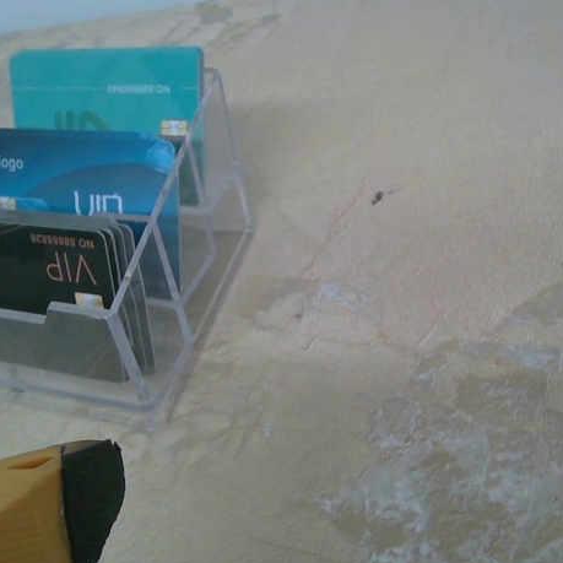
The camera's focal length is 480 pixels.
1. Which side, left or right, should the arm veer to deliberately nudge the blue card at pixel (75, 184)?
left
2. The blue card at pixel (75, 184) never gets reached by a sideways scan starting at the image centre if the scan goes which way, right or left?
right
